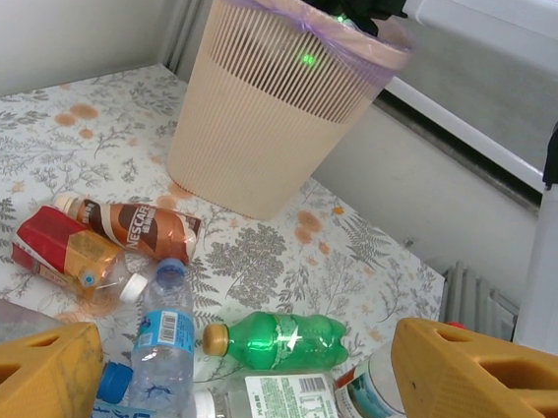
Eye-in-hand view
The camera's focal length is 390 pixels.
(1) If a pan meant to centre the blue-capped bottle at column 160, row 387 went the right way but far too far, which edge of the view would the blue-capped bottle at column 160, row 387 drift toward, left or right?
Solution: right
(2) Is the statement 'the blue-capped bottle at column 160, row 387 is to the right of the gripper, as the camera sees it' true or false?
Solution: false
